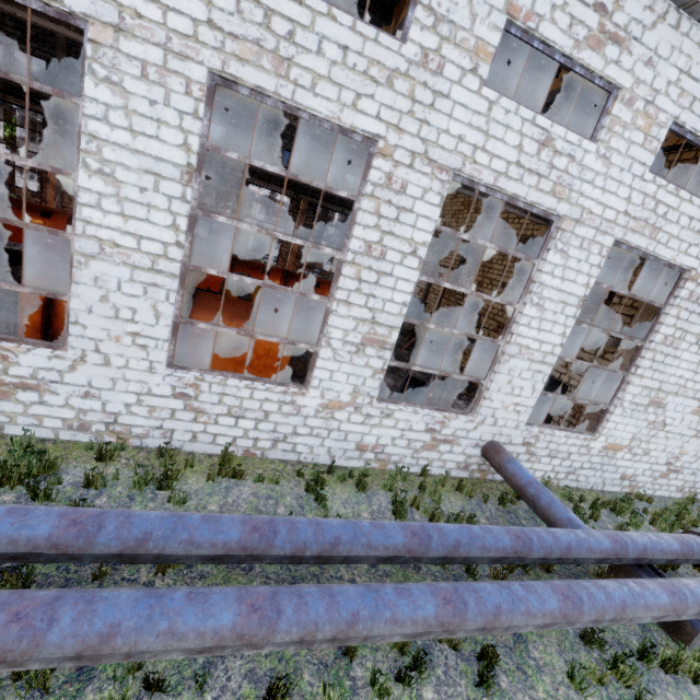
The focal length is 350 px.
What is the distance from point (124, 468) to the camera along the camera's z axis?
21.6 feet

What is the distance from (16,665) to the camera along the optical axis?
9.76ft

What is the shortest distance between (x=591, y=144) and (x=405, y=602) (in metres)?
9.02

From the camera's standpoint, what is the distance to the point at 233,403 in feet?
24.2

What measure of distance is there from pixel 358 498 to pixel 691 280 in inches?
404

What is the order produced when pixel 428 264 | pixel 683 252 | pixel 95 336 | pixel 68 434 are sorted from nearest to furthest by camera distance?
pixel 95 336
pixel 68 434
pixel 683 252
pixel 428 264

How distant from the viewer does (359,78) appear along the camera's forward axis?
5.90m

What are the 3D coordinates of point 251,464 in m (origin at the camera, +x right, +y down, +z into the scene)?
(-2.18, 2.52, 7.71)

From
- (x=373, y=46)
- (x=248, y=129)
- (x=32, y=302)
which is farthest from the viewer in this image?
(x=248, y=129)

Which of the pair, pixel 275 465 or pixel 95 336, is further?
pixel 275 465

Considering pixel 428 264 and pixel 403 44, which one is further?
pixel 428 264

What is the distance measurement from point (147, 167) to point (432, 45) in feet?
17.1

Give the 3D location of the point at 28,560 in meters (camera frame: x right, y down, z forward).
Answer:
(-3.48, 2.28, 3.79)

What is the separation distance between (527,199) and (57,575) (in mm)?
10113

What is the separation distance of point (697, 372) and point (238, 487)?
43.6 feet

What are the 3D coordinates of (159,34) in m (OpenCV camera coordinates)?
(-2.79, -4.62, 5.12)

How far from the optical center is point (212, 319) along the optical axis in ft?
31.6

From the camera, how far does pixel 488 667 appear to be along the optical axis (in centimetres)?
499

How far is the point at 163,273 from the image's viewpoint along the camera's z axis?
6230 millimetres

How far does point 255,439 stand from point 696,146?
12075mm

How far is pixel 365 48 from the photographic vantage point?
19.0ft

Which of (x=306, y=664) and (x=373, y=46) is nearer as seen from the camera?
(x=306, y=664)

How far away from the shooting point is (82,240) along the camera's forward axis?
18.9 ft
